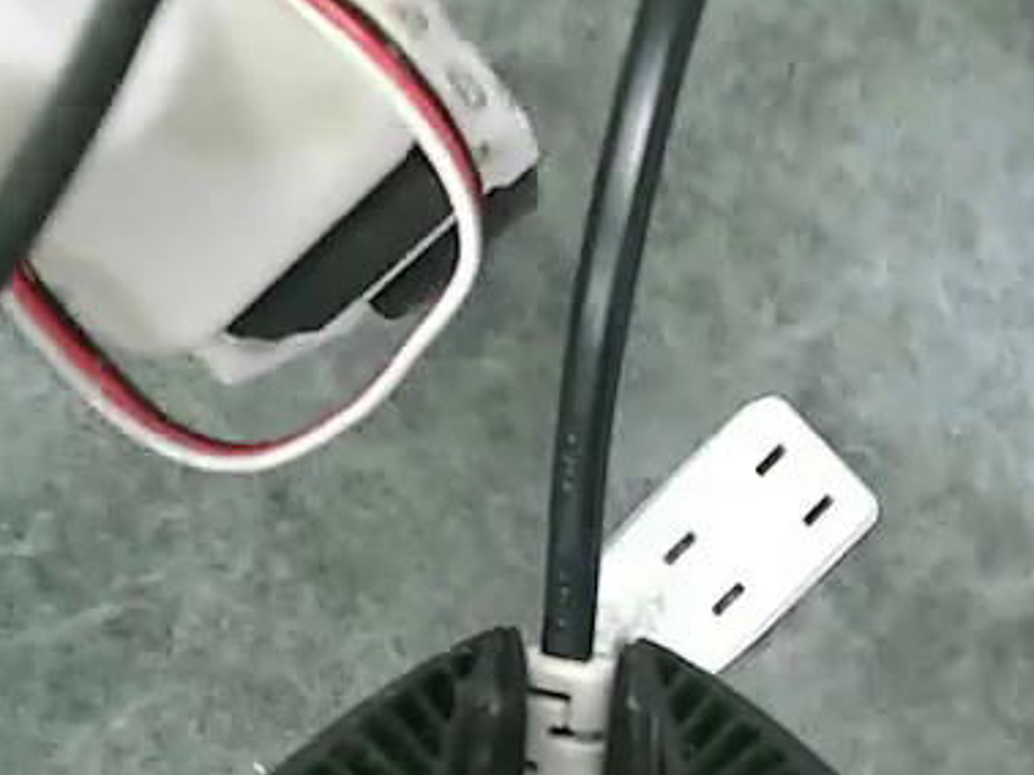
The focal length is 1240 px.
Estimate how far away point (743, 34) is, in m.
0.234
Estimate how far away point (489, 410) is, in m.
0.229
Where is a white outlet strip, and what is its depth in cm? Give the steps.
Position in the image: (762, 511)
Opposite edges: (660, 492), (781, 614)
Size in pixels = √((781 − 660)² + (614 − 492)²) = 172 px
Physical size ≈ 3.0 cm
Depth = focal length × physical size / size in pixels = 1240 × 3.0 / 172 = 21.6 cm
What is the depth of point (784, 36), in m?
0.235
